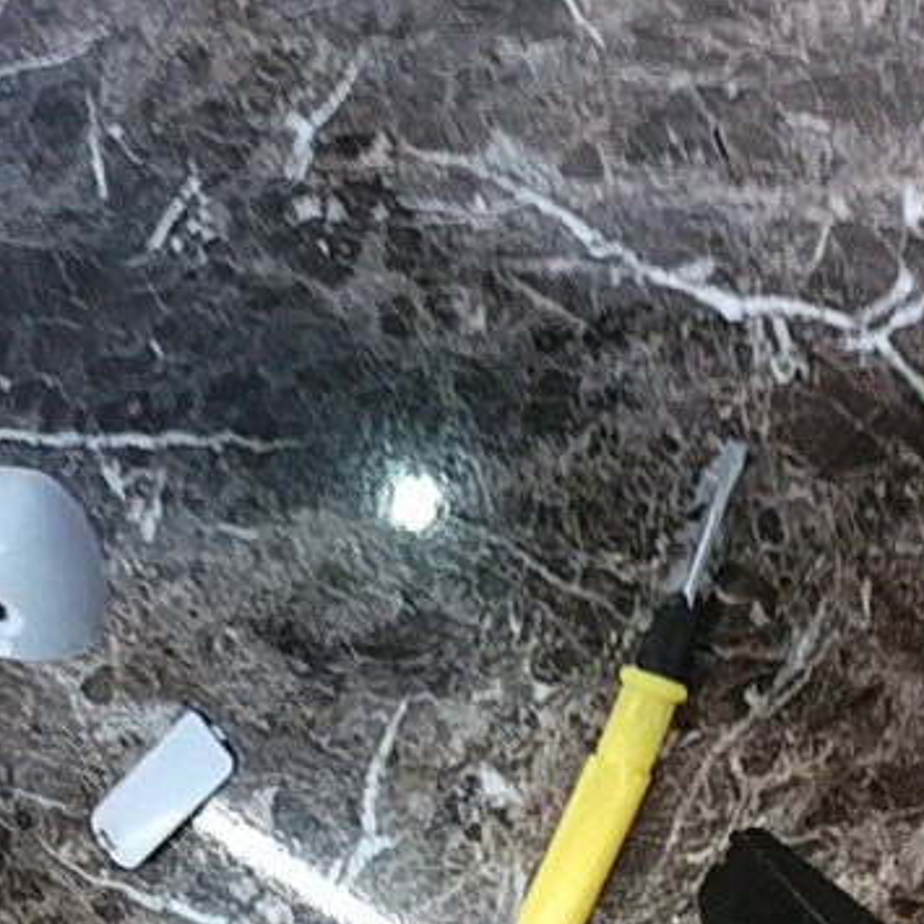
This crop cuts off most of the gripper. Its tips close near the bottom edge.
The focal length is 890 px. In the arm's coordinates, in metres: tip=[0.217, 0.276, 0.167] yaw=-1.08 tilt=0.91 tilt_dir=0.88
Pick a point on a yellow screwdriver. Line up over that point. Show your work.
Yellow screwdriver: pixel (602, 805)
Where the gripper would land: (596, 818)
Offset right in the image ≈ 0.001 m
Offset up in the image ≈ 0.004 m
Image right, in the arm's axes = (cos(yaw), sin(yaw)) = (cos(-1.08), sin(-1.08)) = (0.471, -0.882)
Image up, in the arm's axes = (-sin(yaw), cos(yaw)) = (0.882, 0.471)
Move = offset right × image right + offset up × image up = 0.001 × (0.471, -0.882) + 0.004 × (0.882, 0.471) = (0.004, 0.001) m
Goal = tip + move = (0.217, 0.276) + (0.004, 0.001) = (0.221, 0.277) m
Distance to move = √(0.004² + 0.001²) = 0.004 m
Lined up already (within 0.02 m)? 0.004 < 0.02, so yes
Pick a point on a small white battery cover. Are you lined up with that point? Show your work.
Small white battery cover: pixel (186, 766)
Where the gripper would land: (596, 818)
Offset right in the image ≈ -0.141 m
Offset up in the image ≈ 0.016 m
Image right, in the arm's axes = (cos(yaw), sin(yaw)) = (cos(-1.08), sin(-1.08)) = (0.471, -0.882)
Image up, in the arm's axes = (-sin(yaw), cos(yaw)) = (0.882, 0.471)
Move = offset right × image right + offset up × image up = -0.141 × (0.471, -0.882) + 0.016 × (0.882, 0.471) = (-0.052, 0.132) m
Goal = tip + move = (0.217, 0.276) + (-0.052, 0.132) = (0.165, 0.408) m
Distance to move = √((-0.052)² + 0.132²) = 0.142 m
Lined up (within 0.02 m)? 0.142 ≥ 0.02, so no
